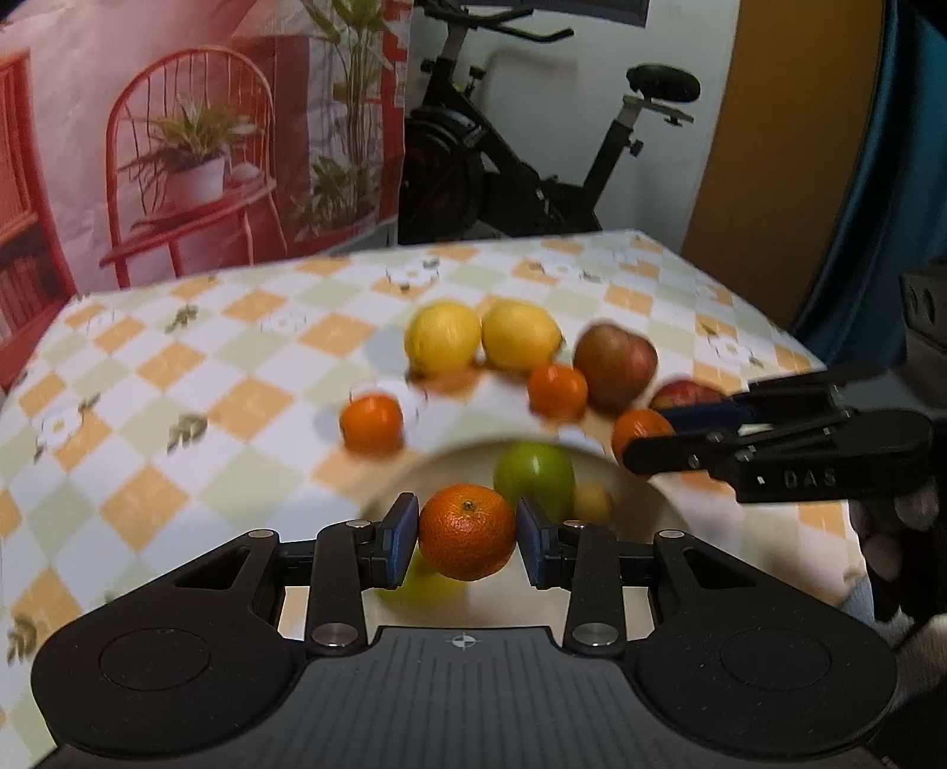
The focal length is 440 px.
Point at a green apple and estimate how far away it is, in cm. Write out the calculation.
Position in the image: (537, 471)
Opposite edges: (493, 472), (574, 487)
Size in the image = sqrt((574 - 493)^2 + (487 - 472)^2) = 82 px
Real size: about 4.6 cm
Depth = focal length * real size / size in the image = 440 * 4.6 / 82 = 24.7 cm
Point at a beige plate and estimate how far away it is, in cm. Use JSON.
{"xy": [501, 599], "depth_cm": 21.6}
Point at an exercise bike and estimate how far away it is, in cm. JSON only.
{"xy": [448, 190], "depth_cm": 133.8}
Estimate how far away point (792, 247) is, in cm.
70.7
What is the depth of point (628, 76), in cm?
86.2
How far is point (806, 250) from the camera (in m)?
0.691
